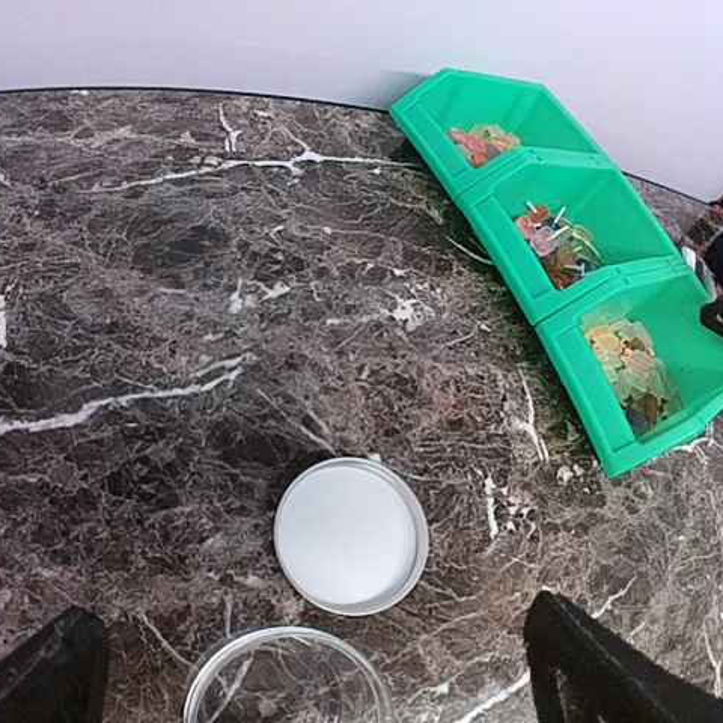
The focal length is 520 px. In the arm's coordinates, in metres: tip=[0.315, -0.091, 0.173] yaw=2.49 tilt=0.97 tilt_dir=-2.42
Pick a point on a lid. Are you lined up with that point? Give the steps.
Lid: at (351, 538)
Going straight down, the gripper lands at: (226, 636)
Gap right in the picture ≈ 0.064 m
Gap up in the picture ≈ 0.053 m
Picture right, in the arm's axes = (cos(yaw), sin(yaw)) = (cos(2.49), sin(2.49)) = (-0.795, 0.606)
Picture up, in the arm's axes = (-sin(yaw), cos(yaw)) = (-0.606, -0.795)
Move = gap right × picture right + gap up × picture up = 0.064 × (-0.795, 0.606) + 0.053 × (-0.606, -0.795) = (-0.083, -0.003) m
Goal = tip + move = (0.315, -0.091) + (-0.083, -0.003) = (0.232, -0.094) m
Distance to move = √((-0.083)² + (-0.003)²) = 0.083 m
Lined up (within 0.02 m)? 0.083 ≥ 0.02, so no
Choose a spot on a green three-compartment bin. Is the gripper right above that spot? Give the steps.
Green three-compartment bin: at (558, 169)
Going straight down, the gripper lands at: (226, 636)
Gap right in the picture ≈ 0.238 m
Gap up in the picture ≈ 0.328 m
Picture right, in the arm's axes = (cos(yaw), sin(yaw)) = (cos(2.49), sin(2.49)) = (-0.795, 0.606)
Picture up, in the arm's axes = (-sin(yaw), cos(yaw)) = (-0.606, -0.795)
Move = gap right × picture right + gap up × picture up = 0.238 × (-0.795, 0.606) + 0.328 × (-0.606, -0.795) = (-0.388, -0.117) m
Goal = tip + move = (0.315, -0.091) + (-0.388, -0.117) = (-0.073, -0.208) m
Distance to move = √((-0.388)² + (-0.117)²) = 0.405 m
Lined up (within 0.02 m)? 0.405 ≥ 0.02, so no
